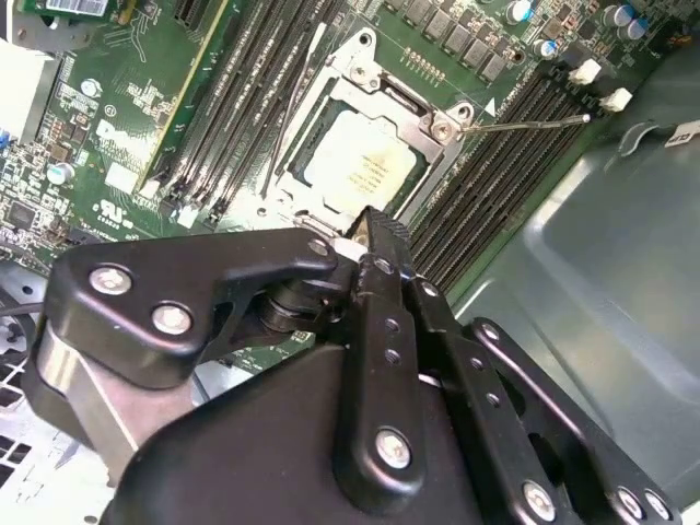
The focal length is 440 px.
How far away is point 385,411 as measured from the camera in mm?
71

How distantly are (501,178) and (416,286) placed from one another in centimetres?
11.1

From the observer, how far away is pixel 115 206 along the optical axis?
8.62 inches

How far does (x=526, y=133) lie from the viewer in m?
0.209

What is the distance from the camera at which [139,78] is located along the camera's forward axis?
194 millimetres

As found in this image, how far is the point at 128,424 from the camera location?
2.48 inches

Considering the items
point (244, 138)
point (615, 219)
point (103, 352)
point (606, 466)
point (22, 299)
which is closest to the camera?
point (103, 352)

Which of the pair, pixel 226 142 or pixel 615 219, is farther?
pixel 226 142

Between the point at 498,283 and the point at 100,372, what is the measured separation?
7.83 inches

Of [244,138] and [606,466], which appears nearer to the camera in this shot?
[606,466]

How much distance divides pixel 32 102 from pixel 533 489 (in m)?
0.233

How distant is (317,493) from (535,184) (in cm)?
20.1

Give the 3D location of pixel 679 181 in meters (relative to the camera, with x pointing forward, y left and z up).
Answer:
(0.164, -0.127, 0.030)

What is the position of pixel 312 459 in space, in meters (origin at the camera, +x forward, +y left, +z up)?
(0.065, 0.005, -0.030)

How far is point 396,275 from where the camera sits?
12.9 cm

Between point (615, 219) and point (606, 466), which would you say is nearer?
point (606, 466)

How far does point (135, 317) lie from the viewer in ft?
0.221

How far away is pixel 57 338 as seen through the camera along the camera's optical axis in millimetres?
70

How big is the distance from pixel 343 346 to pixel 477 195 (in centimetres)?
15.2

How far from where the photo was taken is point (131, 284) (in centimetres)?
7.3

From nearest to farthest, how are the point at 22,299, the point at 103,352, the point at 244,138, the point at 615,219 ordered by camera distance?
the point at 103,352, the point at 615,219, the point at 244,138, the point at 22,299

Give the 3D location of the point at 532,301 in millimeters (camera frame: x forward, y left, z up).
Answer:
(199, -85, -19)

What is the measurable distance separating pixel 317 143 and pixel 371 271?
0.335 ft
